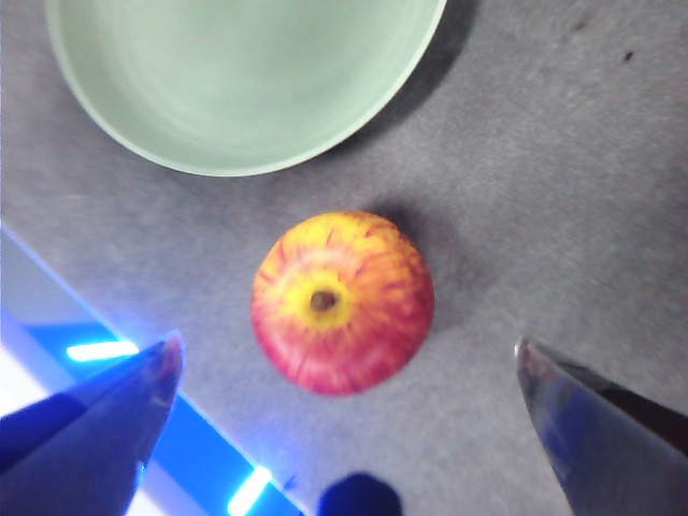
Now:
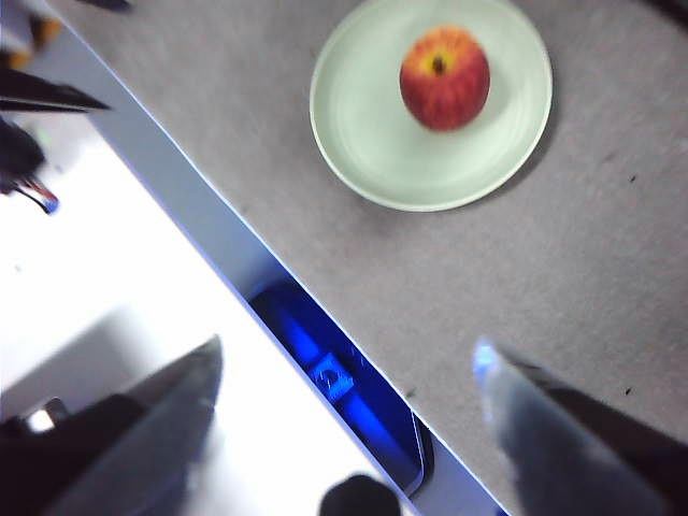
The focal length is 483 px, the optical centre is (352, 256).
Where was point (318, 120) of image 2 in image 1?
[79, 40]
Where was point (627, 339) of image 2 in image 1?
[639, 354]
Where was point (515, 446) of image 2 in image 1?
on the gripper
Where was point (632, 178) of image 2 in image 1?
[627, 56]
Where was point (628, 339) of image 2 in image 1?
[640, 354]
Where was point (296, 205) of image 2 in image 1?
[71, 193]
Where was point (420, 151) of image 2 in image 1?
[254, 66]
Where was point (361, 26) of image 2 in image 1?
out of view
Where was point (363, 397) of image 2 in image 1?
hidden
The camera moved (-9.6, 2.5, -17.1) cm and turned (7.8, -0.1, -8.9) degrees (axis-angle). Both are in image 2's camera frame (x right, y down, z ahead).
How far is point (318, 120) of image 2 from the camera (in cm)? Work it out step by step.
In image 1: (79, 40)
Lens distortion: small
With the camera's turn undone = (79, 40) rotated by (-7.8, 0.1, 8.9) degrees = (125, 78)
Shift in x = 125 - 318 = -193 px
Pixels from centre = 125 - 352 = -227 px
Depth = (focal length * move right - pixels from centre * move ahead) / shift = (483 * (-9.6) - (-227) * (-17.1)) / (-193) = (-4636.8 - 3881.7) / (-193) = -8518.5 / (-193) = 44.1 cm
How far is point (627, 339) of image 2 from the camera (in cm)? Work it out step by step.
In image 1: (639, 354)
Lens distortion: small
With the camera's turn undone = (639, 354) rotated by (-7.8, 0.1, 8.9) degrees = (628, 471)
Shift in y = 471 - 339 = 132 px
Pixels from centre = 471 - 256 = 215 px
Depth = (focal length * move down - pixels from centre * move ahead) / shift = (483 * 2.5 - 215 * (-17.1)) / 132 = (1207.5 - (-3676.5)) / 132 = 4884 / 132 = 37.0 cm
